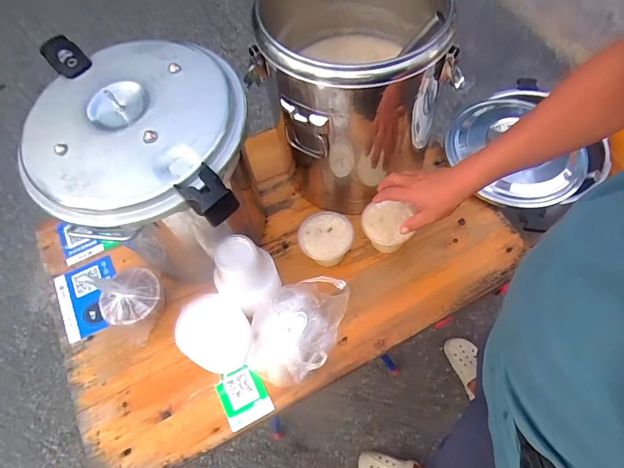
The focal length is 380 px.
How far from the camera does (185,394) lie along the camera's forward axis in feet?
2.314

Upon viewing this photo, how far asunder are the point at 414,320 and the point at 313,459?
0.835 meters

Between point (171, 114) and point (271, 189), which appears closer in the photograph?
point (171, 114)

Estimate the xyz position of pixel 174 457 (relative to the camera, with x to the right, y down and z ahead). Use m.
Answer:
(-0.238, 0.391, 0.651)

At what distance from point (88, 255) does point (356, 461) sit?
3.421 feet

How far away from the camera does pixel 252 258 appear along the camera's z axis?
2.231 ft

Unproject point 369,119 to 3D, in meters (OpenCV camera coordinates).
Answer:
(0.100, -0.191, 0.670)

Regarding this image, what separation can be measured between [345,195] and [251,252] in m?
0.289

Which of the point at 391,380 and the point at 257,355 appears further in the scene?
the point at 391,380

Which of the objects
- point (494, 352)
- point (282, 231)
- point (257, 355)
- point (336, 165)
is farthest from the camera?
point (282, 231)

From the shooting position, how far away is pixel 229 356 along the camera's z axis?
70.2 cm

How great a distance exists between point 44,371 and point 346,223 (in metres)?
1.471

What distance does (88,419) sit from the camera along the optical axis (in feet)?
2.294

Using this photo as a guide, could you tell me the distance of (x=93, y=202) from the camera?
548mm

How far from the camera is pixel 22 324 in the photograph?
1641mm

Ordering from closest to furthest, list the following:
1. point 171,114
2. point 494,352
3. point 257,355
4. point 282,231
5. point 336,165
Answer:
1. point 494,352
2. point 171,114
3. point 257,355
4. point 336,165
5. point 282,231

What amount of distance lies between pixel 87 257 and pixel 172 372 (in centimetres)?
33.9

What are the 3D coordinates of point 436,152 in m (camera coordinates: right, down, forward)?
(0.302, -0.192, 0.929)

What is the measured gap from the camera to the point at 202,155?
564mm

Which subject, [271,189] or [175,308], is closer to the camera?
[175,308]

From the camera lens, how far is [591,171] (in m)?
0.849

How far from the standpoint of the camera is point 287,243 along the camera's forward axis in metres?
0.846

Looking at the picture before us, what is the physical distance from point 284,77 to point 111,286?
1.496 ft
